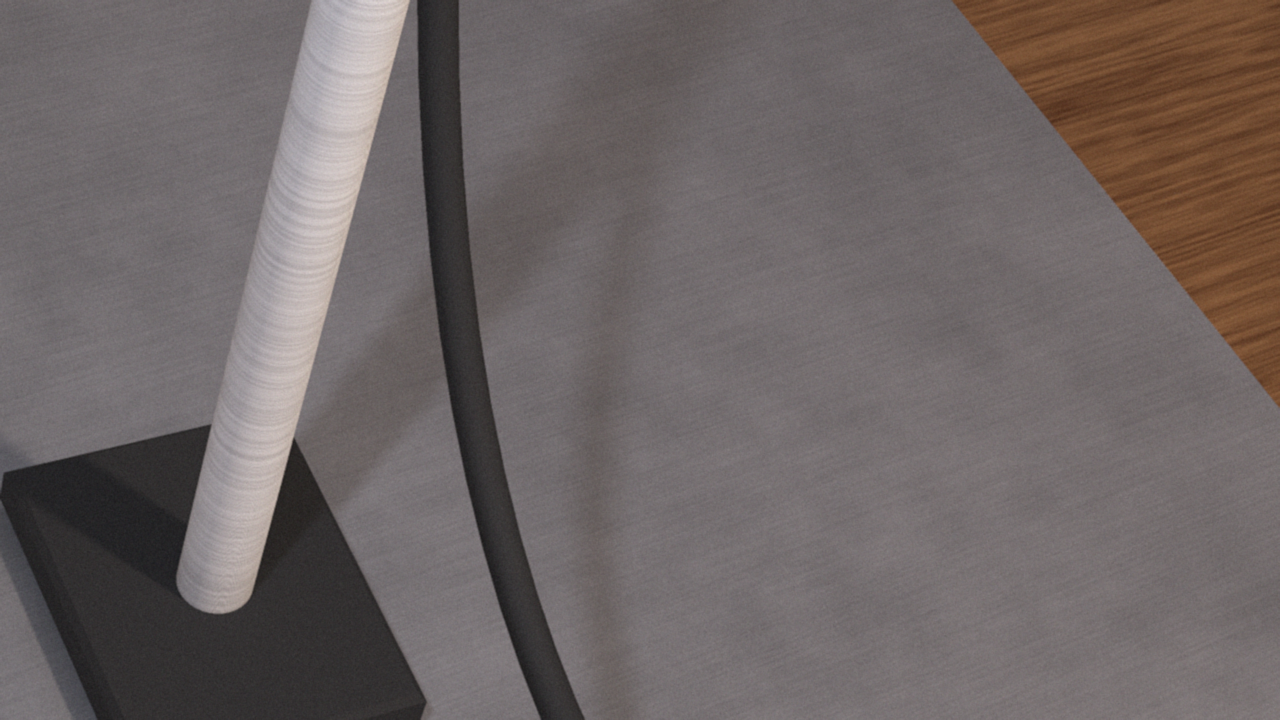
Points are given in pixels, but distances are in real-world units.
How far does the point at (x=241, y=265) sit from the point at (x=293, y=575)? 118 mm
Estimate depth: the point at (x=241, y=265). 936 mm
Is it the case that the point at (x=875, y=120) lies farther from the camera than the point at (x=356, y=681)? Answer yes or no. yes
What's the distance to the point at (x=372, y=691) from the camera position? 838 mm
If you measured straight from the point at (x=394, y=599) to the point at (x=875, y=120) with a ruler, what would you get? 253 mm
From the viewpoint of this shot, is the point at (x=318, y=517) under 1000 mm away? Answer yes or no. yes
